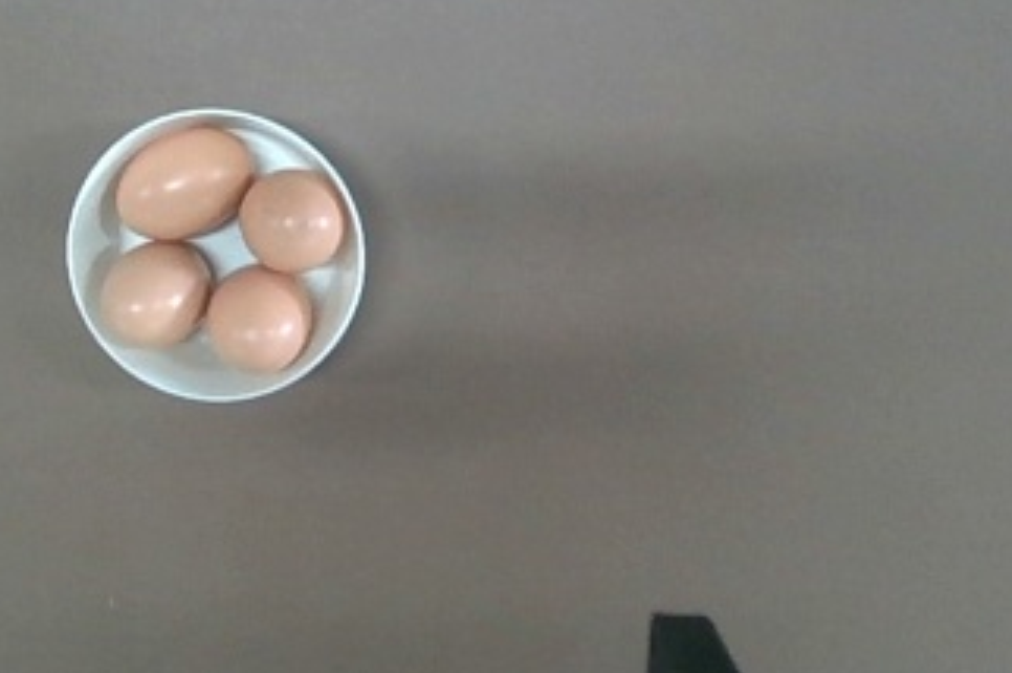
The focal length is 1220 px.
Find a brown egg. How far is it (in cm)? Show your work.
Pixel: (259, 316)
Endpoints: (259, 268), (259, 372)
Span in the image = 372 - 268 = 104 px
Physical span ≈ 4.2 cm
Distance = focal length × physical span / span in the image = 1220 × 4.2 / 104 = 49.3 cm
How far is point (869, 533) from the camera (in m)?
0.547
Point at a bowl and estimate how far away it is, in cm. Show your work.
Pixel: (190, 372)
Endpoints: (67, 254), (363, 254)
Span in the image = 363 - 67 = 296 px
Physical span ≈ 12.1 cm
Distance = focal length × physical span / span in the image = 1220 × 12.1 / 296 = 49.9 cm
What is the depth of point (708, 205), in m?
0.526
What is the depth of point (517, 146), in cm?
52.3
